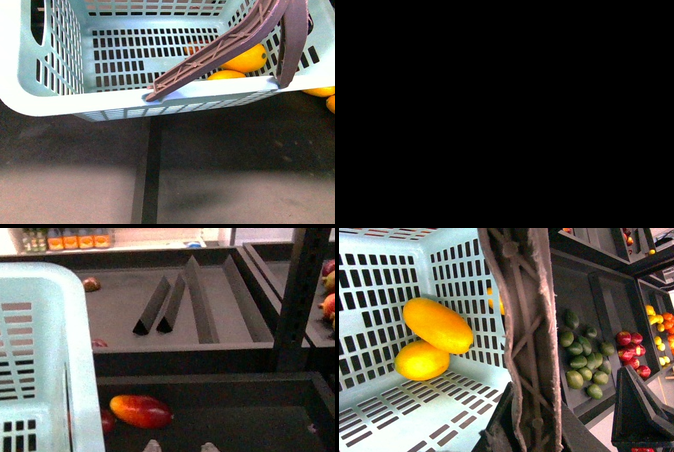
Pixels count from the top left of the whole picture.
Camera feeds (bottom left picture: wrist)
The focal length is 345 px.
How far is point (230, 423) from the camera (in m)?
0.697
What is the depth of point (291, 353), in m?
0.714
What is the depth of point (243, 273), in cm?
120.2
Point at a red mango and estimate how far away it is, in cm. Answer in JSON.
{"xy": [142, 410], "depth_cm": 66.4}
